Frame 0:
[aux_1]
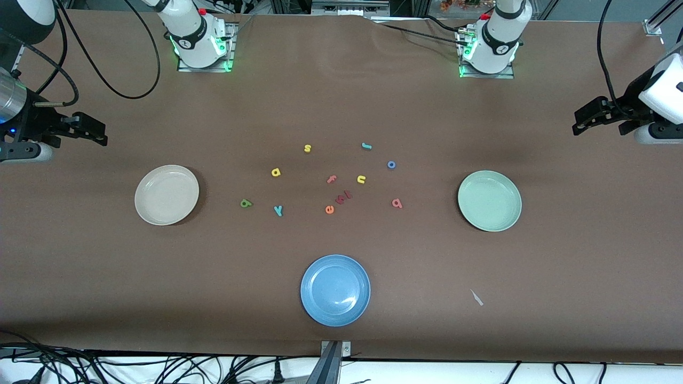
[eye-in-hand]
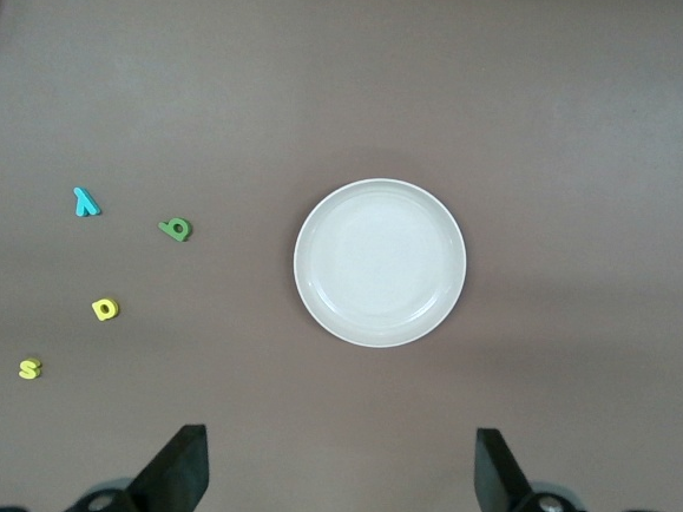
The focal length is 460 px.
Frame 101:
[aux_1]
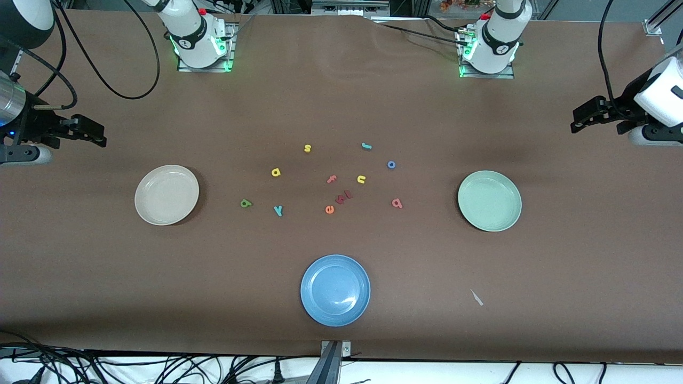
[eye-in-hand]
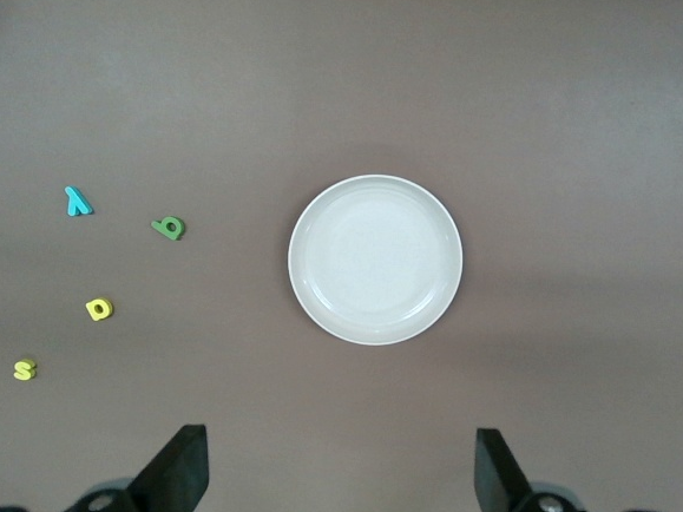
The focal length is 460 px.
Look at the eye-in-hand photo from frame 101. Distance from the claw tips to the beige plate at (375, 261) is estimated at 382 mm.
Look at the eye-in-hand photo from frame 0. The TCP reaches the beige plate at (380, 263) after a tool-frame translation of 20 mm to the right, 25 mm up and 385 mm forward.
